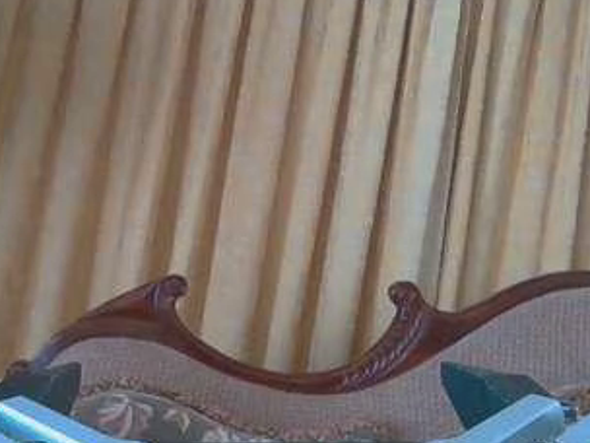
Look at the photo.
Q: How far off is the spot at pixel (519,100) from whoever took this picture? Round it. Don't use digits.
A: two hundred fifty-four centimetres
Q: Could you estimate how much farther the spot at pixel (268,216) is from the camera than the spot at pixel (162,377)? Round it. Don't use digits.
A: sixty-eight centimetres
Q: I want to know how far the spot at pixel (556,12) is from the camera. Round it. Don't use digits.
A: two hundred fifty-five centimetres
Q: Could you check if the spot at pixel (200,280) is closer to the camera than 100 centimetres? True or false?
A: false
